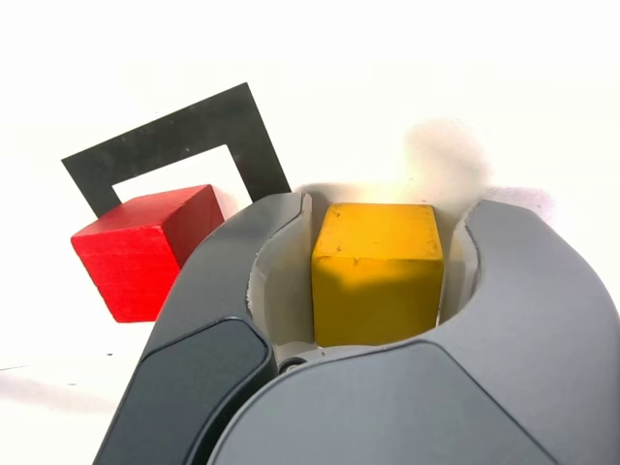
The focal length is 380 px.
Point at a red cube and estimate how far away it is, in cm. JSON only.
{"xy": [134, 251], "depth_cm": 13.1}
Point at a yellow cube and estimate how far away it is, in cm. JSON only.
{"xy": [378, 257], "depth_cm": 11.1}
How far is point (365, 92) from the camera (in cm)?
13.0
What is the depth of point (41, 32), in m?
0.143
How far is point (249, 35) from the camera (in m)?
0.129
